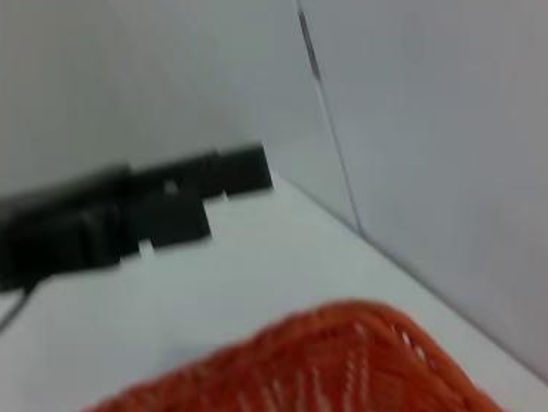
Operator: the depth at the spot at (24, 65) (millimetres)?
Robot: 1118mm.
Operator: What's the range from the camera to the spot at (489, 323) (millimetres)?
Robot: 524mm.
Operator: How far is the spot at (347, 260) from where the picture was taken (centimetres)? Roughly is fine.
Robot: 68cm.
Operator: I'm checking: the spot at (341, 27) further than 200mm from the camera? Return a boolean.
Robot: True
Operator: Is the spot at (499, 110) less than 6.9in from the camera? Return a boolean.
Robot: False
